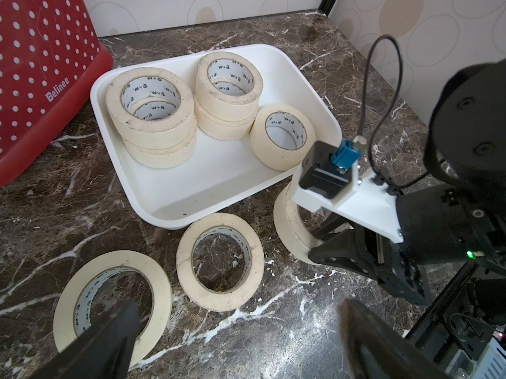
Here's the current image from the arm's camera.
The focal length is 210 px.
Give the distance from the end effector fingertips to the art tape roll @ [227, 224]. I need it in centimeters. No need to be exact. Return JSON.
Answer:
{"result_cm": 20}
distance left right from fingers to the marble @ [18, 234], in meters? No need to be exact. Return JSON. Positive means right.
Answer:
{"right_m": -0.28}
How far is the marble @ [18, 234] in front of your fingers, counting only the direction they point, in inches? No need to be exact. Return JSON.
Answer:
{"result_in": 6}
